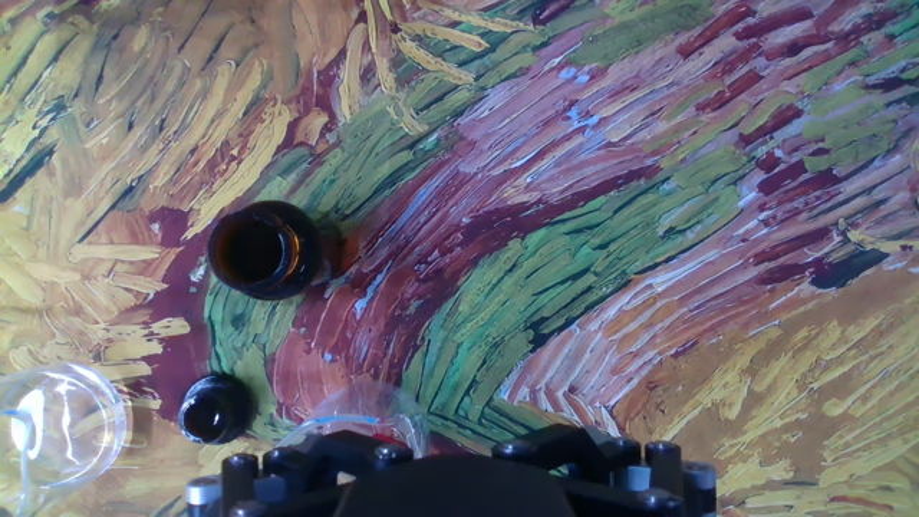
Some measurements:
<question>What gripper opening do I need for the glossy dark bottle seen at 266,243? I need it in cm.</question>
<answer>5.7 cm</answer>
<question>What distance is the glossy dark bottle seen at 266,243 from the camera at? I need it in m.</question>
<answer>0.331 m</answer>
